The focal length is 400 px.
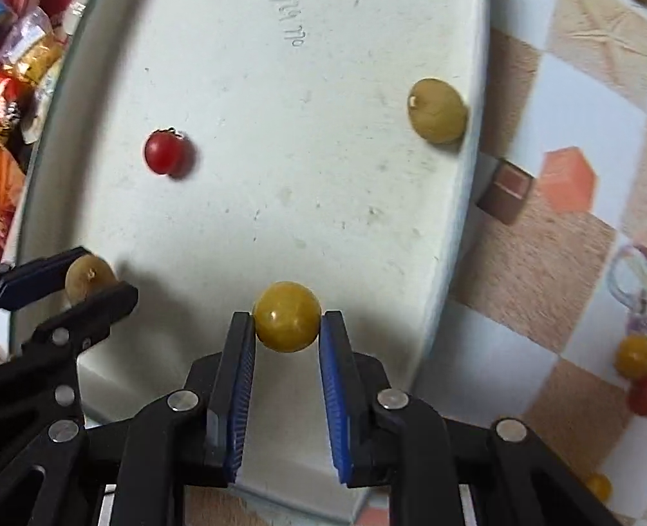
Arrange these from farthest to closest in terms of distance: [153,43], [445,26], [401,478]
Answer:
[153,43]
[445,26]
[401,478]

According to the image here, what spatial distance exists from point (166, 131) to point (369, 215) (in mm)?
104

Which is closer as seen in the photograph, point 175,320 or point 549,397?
point 549,397

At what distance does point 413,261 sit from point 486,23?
104mm

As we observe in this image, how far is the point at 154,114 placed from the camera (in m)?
0.187

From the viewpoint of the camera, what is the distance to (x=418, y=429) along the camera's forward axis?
7.2cm

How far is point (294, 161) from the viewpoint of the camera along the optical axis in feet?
0.569

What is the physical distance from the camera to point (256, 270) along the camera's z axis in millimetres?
179

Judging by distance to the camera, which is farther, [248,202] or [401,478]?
[248,202]

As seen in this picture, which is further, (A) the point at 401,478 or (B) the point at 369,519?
(B) the point at 369,519

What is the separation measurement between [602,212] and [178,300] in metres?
0.210

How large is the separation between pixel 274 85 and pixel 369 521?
225mm

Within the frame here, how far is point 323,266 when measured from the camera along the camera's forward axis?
6.84 inches

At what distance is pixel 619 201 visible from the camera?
0.487ft

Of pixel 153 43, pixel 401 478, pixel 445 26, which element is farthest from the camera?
pixel 153 43

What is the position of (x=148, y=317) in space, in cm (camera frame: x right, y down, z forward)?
(-9.1, 3.0, 19.2)

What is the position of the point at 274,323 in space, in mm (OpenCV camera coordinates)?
(-15, 19, 121)

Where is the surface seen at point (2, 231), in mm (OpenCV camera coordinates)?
(-390, -29, 366)

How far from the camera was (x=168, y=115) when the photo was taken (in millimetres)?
185

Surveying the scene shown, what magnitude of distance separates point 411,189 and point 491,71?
0.072 m

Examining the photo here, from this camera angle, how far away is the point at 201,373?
0.303ft

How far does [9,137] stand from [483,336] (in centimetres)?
51.7

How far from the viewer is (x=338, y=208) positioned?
6.74 inches
